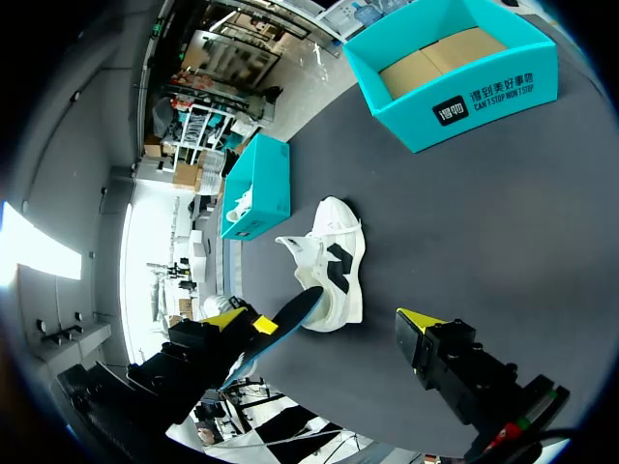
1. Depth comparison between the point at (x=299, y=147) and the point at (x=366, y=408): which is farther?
The point at (x=299, y=147)
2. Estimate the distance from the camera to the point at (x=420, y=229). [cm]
Around 33.1 cm
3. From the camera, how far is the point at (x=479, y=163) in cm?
Around 24.8 cm
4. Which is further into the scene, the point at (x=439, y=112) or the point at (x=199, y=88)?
The point at (x=199, y=88)
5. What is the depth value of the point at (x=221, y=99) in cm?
Around 229.3 cm
